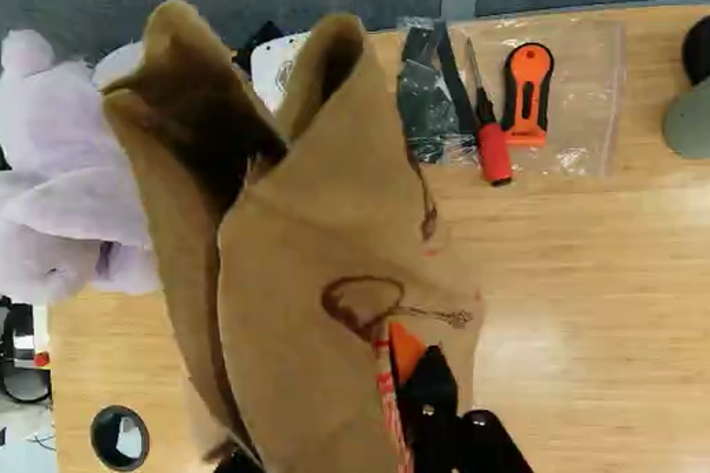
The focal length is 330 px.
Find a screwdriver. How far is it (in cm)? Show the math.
Location: (490, 137)
Edge pixels: (470, 39), (500, 186)
Size in pixels = sqrt((500 - 470)**2 + (186 - 39)**2) = 150 px
Physical size ~ 17.5 cm
Distance from the camera = focal length * physical size / size in pixels = 330 * 17.5 / 150 = 38.5 cm
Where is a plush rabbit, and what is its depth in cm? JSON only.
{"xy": [41, 229], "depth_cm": 26.8}
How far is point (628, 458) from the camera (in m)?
0.358
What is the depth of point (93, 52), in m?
0.439
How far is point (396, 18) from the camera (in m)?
0.400
